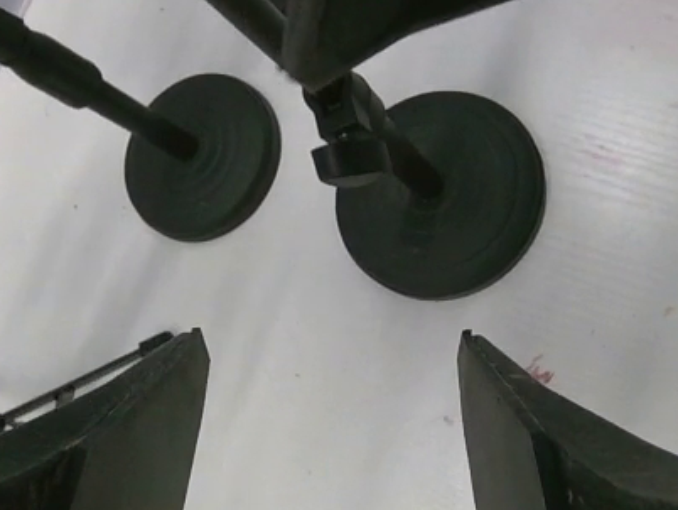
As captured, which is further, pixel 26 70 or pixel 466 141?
pixel 466 141

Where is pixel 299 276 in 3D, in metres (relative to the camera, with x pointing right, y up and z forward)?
(-0.023, -0.012, 0.387)

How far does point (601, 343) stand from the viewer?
315mm

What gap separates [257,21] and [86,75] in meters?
0.17

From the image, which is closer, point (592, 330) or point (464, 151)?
point (592, 330)

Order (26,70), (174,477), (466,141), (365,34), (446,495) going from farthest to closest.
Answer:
(466,141) > (446,495) > (26,70) > (365,34) > (174,477)

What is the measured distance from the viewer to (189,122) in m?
0.42

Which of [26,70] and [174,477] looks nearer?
[174,477]

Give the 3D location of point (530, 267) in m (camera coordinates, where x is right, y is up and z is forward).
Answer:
(0.099, -0.007, 0.337)

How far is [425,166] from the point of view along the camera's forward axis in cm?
32.9

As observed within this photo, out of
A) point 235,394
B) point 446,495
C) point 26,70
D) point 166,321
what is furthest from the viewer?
point 166,321

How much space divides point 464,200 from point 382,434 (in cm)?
13.1

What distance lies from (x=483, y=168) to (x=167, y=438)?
25.9 centimetres

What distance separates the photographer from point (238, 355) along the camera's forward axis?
15.42 inches

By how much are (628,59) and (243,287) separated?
249mm

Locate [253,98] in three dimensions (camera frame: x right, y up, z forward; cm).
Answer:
(-5.3, 9.7, 41.6)

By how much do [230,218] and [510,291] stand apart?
173 millimetres

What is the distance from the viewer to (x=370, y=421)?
35.2 cm

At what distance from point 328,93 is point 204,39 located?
26.2 cm

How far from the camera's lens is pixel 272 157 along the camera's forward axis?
1.330 feet

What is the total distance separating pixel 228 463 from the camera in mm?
379

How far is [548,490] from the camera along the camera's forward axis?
0.08 m

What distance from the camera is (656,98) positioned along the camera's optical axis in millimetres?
330
